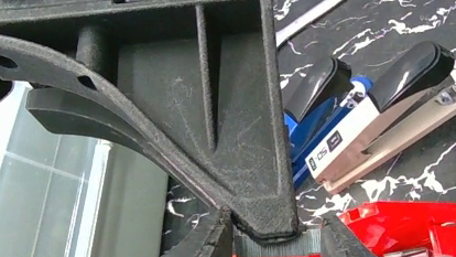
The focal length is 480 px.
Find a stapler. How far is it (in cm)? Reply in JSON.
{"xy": [423, 92], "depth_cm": 36.3}
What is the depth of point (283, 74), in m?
0.520
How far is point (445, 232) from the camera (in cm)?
31.7
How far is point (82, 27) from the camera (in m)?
0.158
